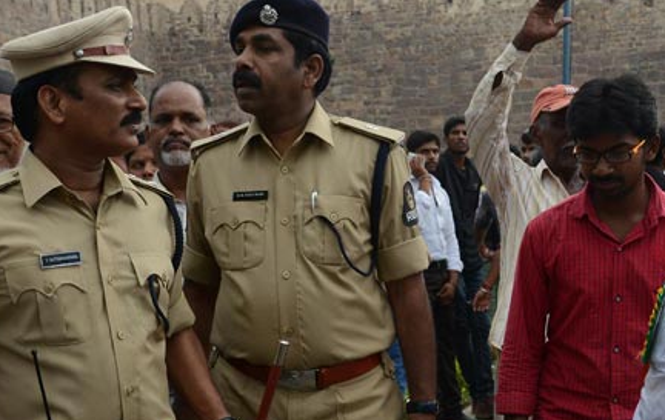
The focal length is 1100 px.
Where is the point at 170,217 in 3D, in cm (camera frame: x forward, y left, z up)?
(262, 39, -2)

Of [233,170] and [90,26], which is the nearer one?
[90,26]

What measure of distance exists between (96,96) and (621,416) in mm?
1477

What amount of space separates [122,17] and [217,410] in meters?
0.92

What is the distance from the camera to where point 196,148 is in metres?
3.01

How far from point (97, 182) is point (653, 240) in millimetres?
1376

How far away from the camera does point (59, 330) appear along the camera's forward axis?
2.20m

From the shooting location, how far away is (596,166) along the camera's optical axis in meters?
2.75

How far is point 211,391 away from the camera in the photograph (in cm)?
259

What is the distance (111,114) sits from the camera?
2.34 m

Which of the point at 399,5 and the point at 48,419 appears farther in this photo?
the point at 399,5

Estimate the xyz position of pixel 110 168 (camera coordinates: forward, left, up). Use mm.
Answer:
(2459, 498, 93)

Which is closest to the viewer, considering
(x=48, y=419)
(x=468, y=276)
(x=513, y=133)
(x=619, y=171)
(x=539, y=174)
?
(x=48, y=419)

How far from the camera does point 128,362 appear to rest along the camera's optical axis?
227 cm

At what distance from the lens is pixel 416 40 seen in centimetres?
2145

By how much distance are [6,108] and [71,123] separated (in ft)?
3.98

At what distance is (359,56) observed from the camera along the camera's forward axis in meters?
21.7

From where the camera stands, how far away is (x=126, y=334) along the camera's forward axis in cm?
229

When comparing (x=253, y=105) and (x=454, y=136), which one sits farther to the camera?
(x=454, y=136)

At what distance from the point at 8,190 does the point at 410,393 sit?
1.18 meters

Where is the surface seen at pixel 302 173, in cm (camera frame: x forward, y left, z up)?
(283, 8, 9)

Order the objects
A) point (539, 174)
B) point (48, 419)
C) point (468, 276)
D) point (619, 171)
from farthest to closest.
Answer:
point (468, 276) → point (539, 174) → point (619, 171) → point (48, 419)

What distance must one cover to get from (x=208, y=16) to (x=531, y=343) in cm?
2069
